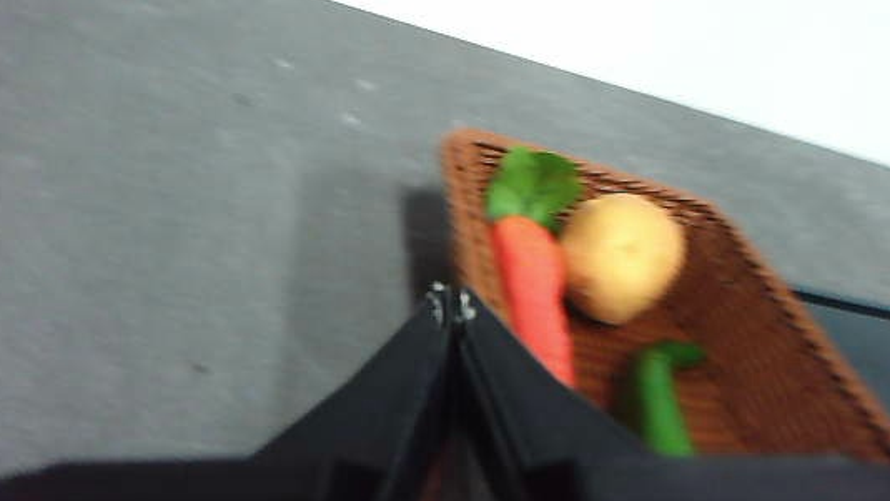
Prompt: Left or right of the claw is the basket at (741, 328)?
Response: Right

Prompt: How far ahead of the fingertips is the basket at (741, 328), measured along the gripper's pointing direction in cm? A rough figure will do.
Response: 26 centimeters

